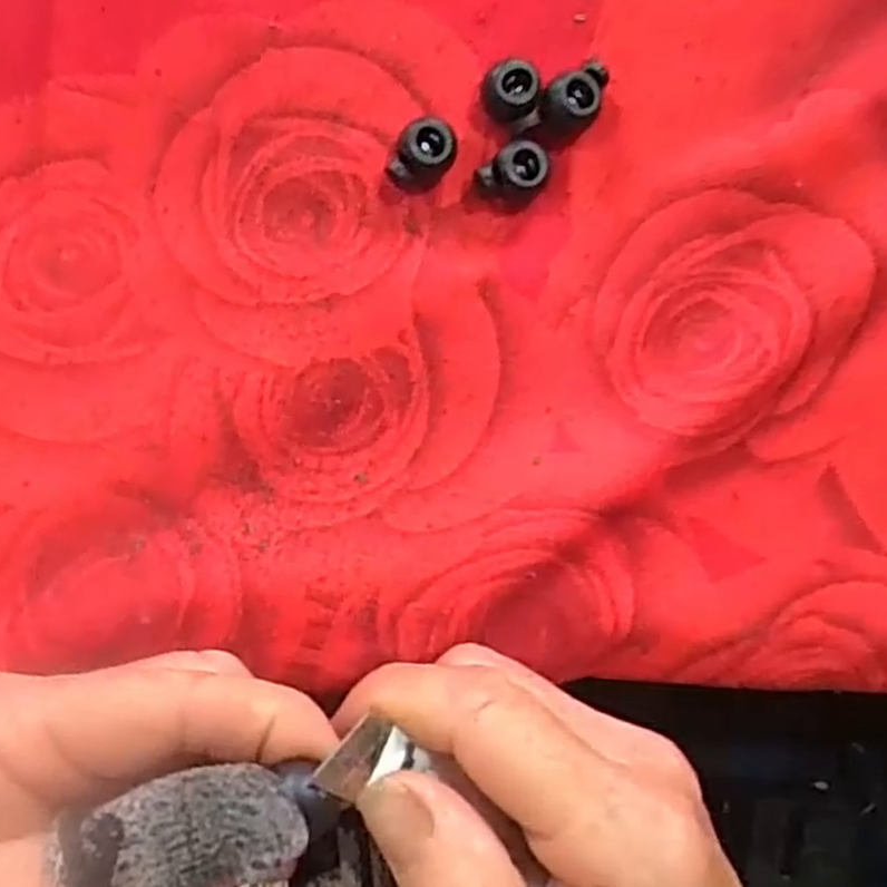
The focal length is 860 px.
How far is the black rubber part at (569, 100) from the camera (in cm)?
22.9
